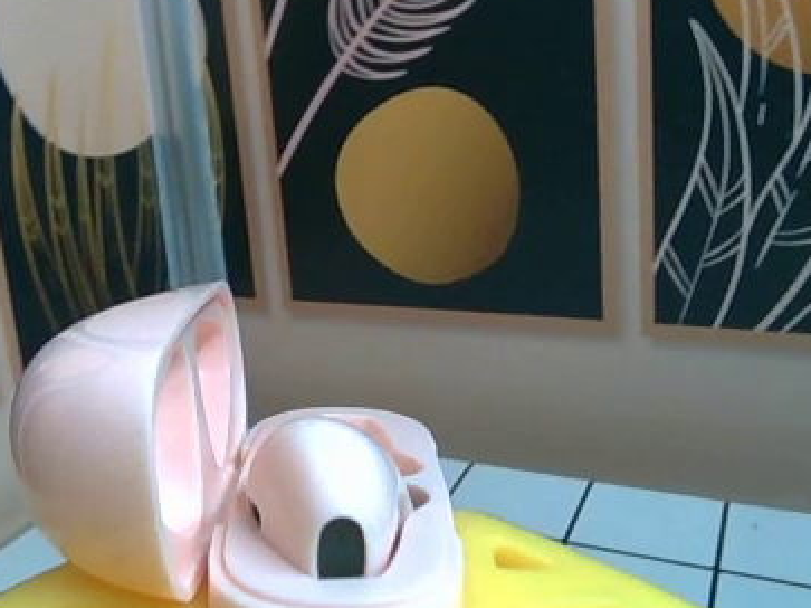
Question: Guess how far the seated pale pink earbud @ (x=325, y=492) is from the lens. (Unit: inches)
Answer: I'd estimate 2.7 in.

